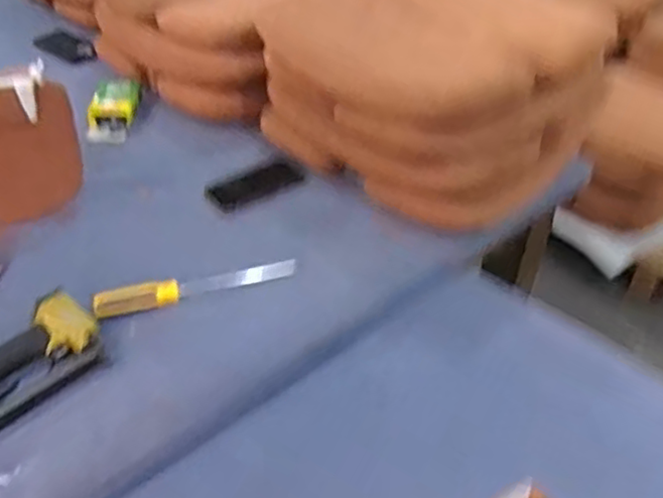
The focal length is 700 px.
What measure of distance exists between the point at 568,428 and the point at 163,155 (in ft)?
2.522

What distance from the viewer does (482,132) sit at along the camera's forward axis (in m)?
1.049

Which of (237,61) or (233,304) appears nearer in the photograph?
(233,304)

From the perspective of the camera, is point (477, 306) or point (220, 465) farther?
point (477, 306)

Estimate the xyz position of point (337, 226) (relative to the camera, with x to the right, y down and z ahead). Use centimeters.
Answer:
(0.8, -3.3, 109.0)

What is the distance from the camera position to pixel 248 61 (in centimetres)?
127.6

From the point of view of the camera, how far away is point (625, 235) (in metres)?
2.053

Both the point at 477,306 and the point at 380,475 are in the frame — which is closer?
the point at 380,475

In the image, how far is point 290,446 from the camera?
2.782 feet

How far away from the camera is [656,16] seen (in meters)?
2.442

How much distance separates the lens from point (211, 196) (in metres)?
1.136

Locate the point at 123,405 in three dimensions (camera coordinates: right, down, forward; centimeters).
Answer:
(-24.7, 18.6, 81.3)

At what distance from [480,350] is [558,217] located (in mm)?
1127

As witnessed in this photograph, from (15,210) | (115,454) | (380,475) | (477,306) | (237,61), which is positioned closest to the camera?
(115,454)

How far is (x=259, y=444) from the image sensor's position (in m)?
0.837

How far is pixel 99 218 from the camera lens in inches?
42.17

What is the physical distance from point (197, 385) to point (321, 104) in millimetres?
476

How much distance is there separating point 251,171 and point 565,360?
1.893 feet

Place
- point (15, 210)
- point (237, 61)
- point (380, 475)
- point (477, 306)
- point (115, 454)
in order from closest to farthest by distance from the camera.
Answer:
point (115, 454)
point (380, 475)
point (477, 306)
point (15, 210)
point (237, 61)

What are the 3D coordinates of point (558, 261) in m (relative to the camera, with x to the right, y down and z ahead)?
(0.653, 0.040, 2.065)

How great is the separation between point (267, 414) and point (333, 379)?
97mm

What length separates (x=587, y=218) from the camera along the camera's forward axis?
2021 millimetres

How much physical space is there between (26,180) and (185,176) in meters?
0.246
